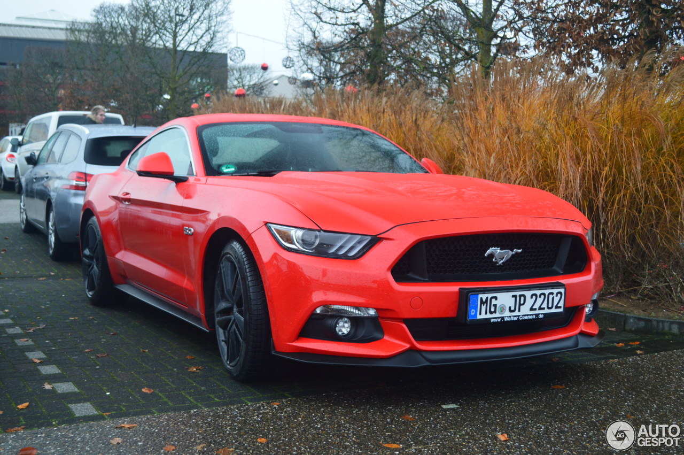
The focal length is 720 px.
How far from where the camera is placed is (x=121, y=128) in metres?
8.35

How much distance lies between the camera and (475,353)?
334cm

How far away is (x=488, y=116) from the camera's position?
21.6ft

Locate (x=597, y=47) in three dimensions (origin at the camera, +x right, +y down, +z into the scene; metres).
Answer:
(3.32, -2.33, 9.34)

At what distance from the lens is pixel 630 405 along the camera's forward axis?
351 cm

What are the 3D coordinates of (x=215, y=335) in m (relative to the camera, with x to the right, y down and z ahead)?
(-0.88, 0.75, 5.02)

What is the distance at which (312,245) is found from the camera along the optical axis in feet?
10.9

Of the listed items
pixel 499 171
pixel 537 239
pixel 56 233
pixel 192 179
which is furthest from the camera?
pixel 56 233

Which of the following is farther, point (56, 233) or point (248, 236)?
point (56, 233)

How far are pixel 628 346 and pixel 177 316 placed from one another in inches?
117

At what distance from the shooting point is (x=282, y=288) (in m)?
3.35

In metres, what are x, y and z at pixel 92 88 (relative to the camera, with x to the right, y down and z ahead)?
(-13.47, -7.49, 38.84)

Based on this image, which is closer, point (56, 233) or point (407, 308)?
point (407, 308)

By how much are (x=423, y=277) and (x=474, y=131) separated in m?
3.63

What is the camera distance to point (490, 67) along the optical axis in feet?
24.3

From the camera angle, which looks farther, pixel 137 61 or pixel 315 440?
pixel 137 61

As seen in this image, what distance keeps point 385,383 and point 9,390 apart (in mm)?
1948

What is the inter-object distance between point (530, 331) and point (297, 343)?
1.16m

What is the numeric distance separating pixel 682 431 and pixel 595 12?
25.0ft

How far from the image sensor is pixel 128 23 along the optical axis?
39031 mm

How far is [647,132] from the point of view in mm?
5551

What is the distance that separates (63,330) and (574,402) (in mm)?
3442

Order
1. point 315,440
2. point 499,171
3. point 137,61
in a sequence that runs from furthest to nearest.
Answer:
point 137,61, point 499,171, point 315,440
